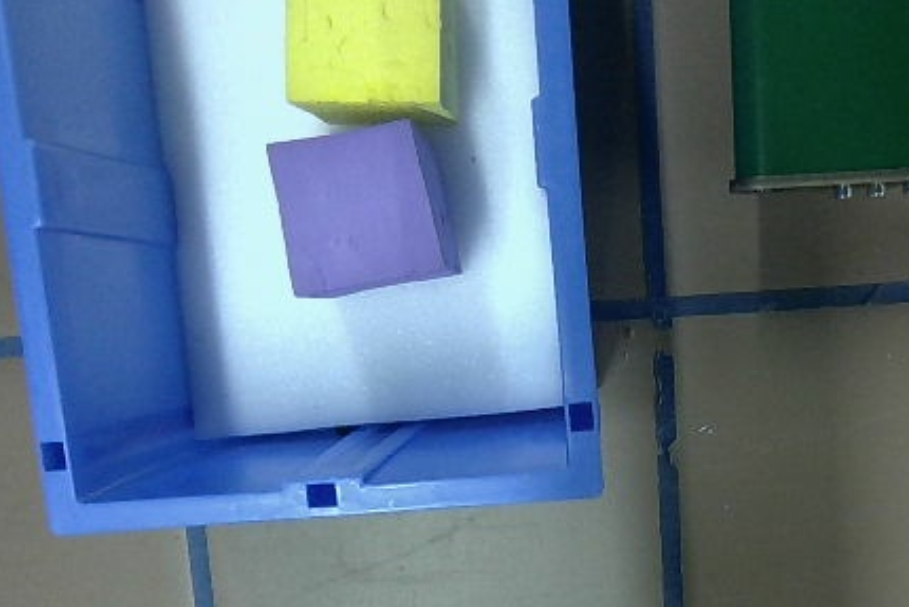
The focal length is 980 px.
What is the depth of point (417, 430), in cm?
45.1
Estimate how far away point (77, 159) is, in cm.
36.5
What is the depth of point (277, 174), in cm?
38.1
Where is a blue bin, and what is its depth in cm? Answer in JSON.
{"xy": [89, 216], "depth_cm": 37.2}
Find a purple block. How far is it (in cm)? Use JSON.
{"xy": [362, 193], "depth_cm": 38.0}
